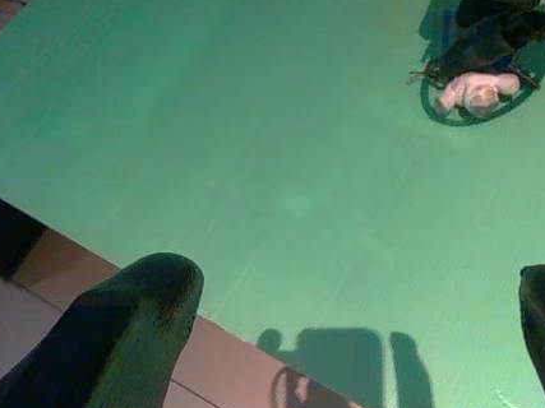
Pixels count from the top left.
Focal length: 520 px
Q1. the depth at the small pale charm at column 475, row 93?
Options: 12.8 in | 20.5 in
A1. 12.8 in

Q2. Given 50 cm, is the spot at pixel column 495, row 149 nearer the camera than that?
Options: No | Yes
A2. Yes

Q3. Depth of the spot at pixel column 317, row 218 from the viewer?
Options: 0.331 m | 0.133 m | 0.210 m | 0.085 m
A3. 0.331 m

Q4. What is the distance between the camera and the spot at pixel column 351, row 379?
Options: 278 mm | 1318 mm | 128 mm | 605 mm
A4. 278 mm

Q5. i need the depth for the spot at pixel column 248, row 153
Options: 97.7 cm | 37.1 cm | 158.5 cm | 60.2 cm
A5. 37.1 cm

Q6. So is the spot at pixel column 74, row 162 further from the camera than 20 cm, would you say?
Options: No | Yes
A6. Yes

